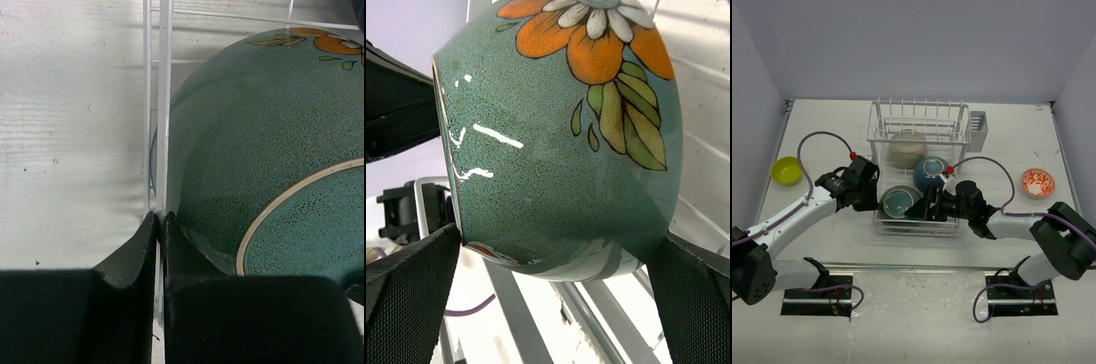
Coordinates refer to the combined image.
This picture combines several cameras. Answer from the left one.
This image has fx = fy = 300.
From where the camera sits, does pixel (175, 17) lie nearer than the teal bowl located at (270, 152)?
no
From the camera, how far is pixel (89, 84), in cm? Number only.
20.2
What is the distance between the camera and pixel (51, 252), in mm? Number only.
247
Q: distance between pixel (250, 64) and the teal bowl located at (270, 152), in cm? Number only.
4.4
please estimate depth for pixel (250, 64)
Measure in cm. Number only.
13.4
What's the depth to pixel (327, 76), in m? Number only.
0.122
